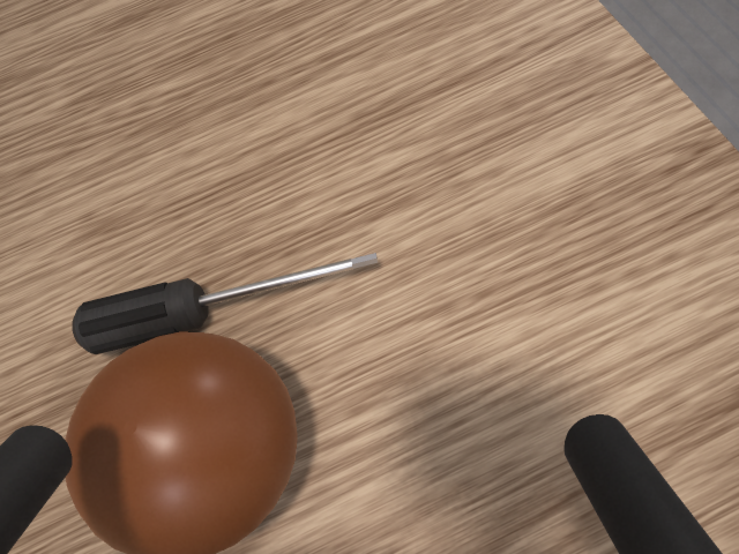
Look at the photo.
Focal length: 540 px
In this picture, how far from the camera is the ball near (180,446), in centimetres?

~13.4 centimetres

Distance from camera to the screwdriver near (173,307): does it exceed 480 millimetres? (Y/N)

N

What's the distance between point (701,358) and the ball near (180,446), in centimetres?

~17.2 centimetres

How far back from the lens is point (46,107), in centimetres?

~27.3 centimetres

